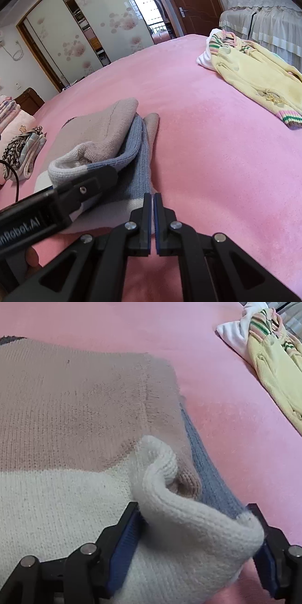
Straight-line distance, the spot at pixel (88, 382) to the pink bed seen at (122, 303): 372mm.
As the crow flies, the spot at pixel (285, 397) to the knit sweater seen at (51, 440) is 378mm.
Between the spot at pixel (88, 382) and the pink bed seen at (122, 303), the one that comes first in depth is the spot at pixel (88, 382).
